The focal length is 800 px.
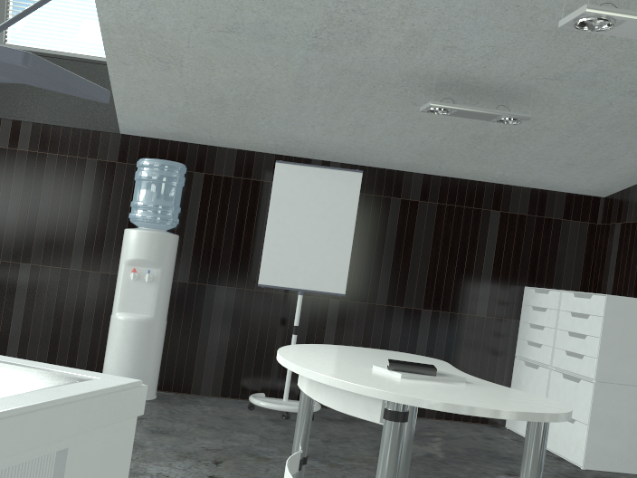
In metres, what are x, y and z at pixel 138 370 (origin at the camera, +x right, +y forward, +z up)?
(-1.31, 5.78, -0.96)

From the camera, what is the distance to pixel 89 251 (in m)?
6.18

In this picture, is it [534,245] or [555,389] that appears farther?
[534,245]

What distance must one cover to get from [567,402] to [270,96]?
2.96m

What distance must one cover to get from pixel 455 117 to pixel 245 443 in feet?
8.12

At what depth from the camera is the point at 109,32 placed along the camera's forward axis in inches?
174

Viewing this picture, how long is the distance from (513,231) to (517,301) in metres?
0.58

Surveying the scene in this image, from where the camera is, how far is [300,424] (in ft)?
12.4

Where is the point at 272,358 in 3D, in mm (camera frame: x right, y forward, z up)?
(-367, 6414, -962)

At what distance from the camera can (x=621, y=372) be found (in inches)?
215

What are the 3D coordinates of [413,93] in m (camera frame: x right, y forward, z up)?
(0.57, 4.96, 0.89)

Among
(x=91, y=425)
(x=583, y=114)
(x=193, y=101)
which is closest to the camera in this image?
(x=91, y=425)

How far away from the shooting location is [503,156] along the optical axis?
6018 mm

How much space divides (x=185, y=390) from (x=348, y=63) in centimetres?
304

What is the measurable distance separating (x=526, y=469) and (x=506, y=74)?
8.14 feet

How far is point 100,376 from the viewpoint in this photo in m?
1.10

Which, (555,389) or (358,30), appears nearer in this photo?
(358,30)

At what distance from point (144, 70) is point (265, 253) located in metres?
1.73

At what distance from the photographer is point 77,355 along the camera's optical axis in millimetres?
6158

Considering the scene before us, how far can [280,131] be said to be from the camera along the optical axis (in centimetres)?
588

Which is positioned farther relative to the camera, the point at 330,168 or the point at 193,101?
the point at 330,168

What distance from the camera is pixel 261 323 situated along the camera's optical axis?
21.0ft

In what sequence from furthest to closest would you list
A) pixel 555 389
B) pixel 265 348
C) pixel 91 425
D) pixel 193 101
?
1. pixel 265 348
2. pixel 555 389
3. pixel 193 101
4. pixel 91 425
